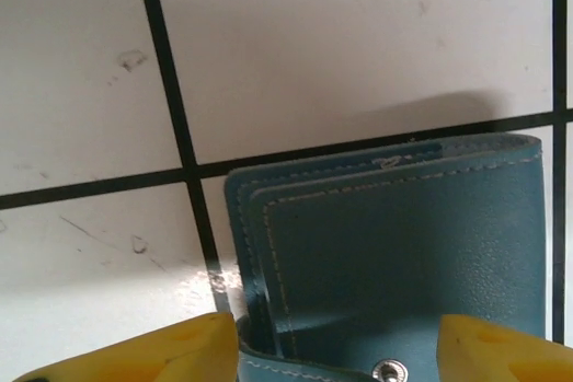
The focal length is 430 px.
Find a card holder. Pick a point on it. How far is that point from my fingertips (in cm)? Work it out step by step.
Where the fingertips would meet: at (337, 334), depth: about 9.4 cm
Card holder: at (366, 244), depth: about 10.0 cm
Forward = object depth - fingertip depth = 10.0 - 9.4 = 0.6 cm
Right of the fingertips: about 0.7 cm
Down from the fingertips: about -1.8 cm
Straight-line distance = sqrt(forward^2 + right^2 + down^2) = sqrt(0.6^2 + 0.7^2 + (-1.8)^2) = 2.0 cm
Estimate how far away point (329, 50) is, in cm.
10.8
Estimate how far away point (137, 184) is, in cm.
11.3
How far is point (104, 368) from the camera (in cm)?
6.9
